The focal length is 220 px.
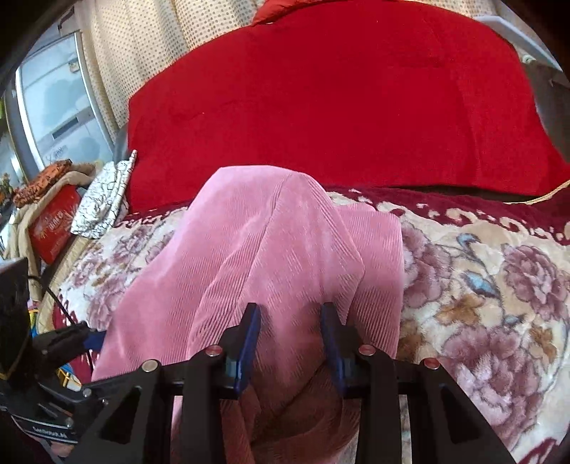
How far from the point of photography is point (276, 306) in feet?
0.389

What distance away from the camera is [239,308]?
121 millimetres

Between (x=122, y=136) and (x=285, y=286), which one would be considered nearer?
(x=285, y=286)

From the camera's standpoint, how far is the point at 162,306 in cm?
14.7

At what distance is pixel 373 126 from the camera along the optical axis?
1.098ft

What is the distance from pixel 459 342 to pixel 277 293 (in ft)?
0.530

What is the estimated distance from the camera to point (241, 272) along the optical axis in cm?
13.9

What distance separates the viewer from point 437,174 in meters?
0.304

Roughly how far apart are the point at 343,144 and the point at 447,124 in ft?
0.707

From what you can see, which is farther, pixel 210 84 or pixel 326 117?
pixel 210 84

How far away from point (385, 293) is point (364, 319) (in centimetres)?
2.4

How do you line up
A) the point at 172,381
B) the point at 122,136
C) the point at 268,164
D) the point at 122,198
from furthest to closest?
the point at 122,136, the point at 122,198, the point at 268,164, the point at 172,381

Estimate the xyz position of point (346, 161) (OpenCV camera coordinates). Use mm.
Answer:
(106, -164, 369)

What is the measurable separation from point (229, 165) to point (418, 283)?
445mm

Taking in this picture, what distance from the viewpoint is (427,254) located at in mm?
212

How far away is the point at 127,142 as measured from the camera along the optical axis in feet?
2.066

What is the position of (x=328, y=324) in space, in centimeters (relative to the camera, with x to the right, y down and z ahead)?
(1.9, 3.6, 10.1)

